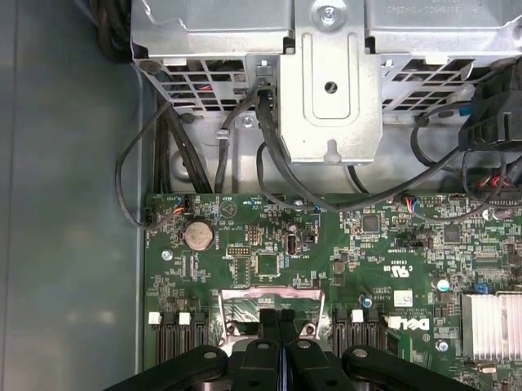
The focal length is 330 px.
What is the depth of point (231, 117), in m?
0.240
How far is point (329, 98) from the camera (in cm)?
15.3
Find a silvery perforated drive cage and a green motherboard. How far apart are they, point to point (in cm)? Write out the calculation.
Silvery perforated drive cage: at (352, 65), depth: about 15.4 cm
Green motherboard: at (401, 281), depth: about 22.8 cm
Difference in the image plane: about 13.5 cm
Depth difference = 22.8 - 15.4 = 7.4 cm
Total distance = sqrt(difference in the image plane^2 + depth difference^2) = sqrt(13.5^2 + 7.4^2) = 15.4 cm
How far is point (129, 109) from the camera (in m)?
0.213
